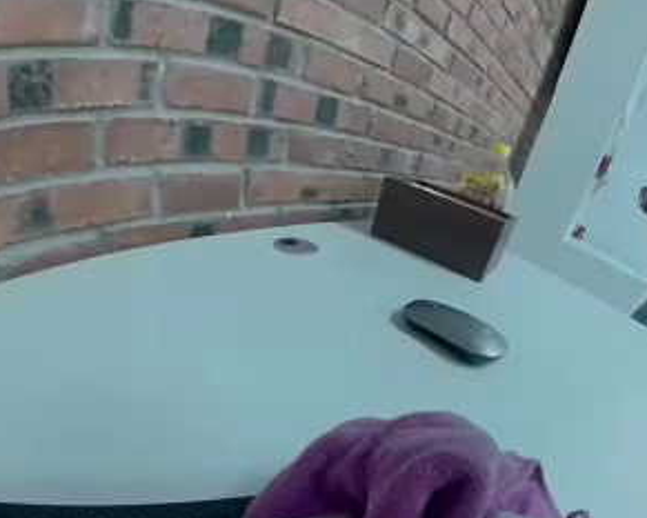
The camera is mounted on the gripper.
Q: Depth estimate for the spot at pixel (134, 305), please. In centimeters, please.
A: 27.7 cm
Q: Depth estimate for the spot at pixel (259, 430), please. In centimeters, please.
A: 17.7 cm
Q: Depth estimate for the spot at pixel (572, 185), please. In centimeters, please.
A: 99.2 cm
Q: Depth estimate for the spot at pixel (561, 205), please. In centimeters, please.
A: 102.8 cm
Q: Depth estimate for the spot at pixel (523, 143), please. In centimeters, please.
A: 117.4 cm
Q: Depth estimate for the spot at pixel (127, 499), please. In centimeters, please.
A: 12.8 cm
